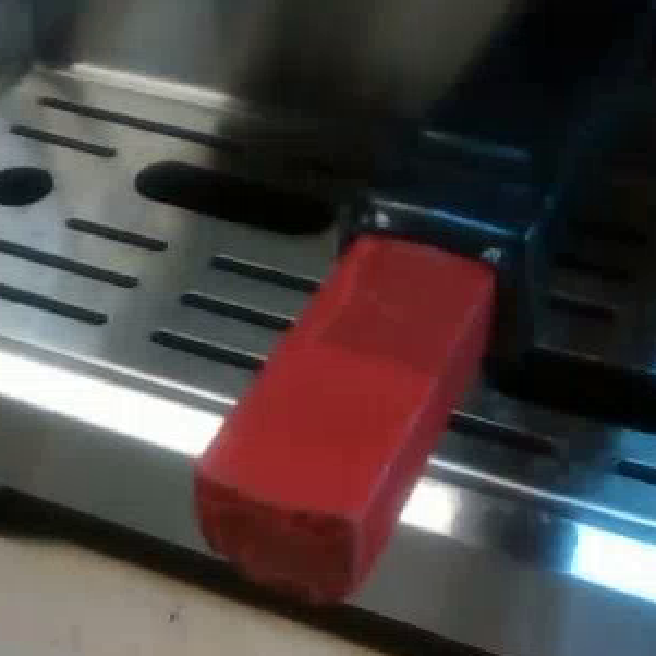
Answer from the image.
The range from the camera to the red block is 16 centimeters.
